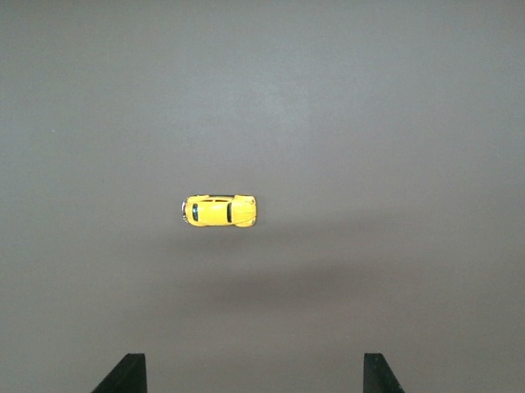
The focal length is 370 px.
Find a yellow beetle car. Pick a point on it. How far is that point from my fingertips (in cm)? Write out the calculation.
Where the fingertips would meet: pixel (256, 359), depth ≈ 16.4 cm
Yellow beetle car: pixel (205, 210), depth ≈ 53.5 cm
Forward = object depth − fingertip depth = 53.5 − 16.4 = 37.1 cm
Right of the fingertips ≈ -9.7 cm
Down from the fingertips ≈ -7.6 cm
Distance = √(forward² + right² + down²) = √(37.1² + (-9.7)² + (-7.6)²) = 39.1 cm
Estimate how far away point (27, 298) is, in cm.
58.6
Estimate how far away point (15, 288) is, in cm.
58.2
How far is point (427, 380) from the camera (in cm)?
62.5
